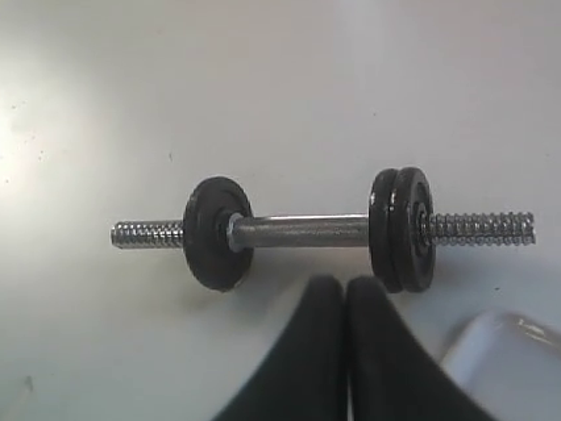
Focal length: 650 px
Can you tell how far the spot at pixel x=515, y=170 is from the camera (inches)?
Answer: It's roughly 22.0 inches from the lens.
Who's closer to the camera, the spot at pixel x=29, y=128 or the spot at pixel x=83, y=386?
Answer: Going with the spot at pixel x=83, y=386.
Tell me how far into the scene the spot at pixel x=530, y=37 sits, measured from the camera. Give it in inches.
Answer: Looks like 25.9 inches.
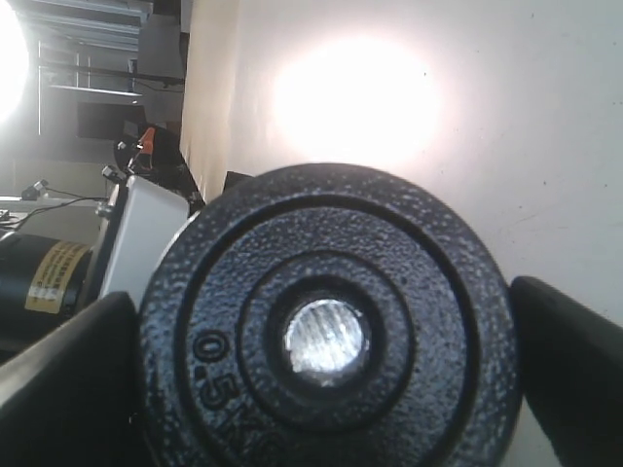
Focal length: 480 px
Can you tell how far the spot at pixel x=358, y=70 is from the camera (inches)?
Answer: It's roughly 17.8 inches from the lens.
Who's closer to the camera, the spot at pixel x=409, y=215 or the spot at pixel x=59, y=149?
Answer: Going with the spot at pixel x=409, y=215.
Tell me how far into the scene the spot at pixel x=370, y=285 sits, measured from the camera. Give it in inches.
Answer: Looks like 3.6 inches.
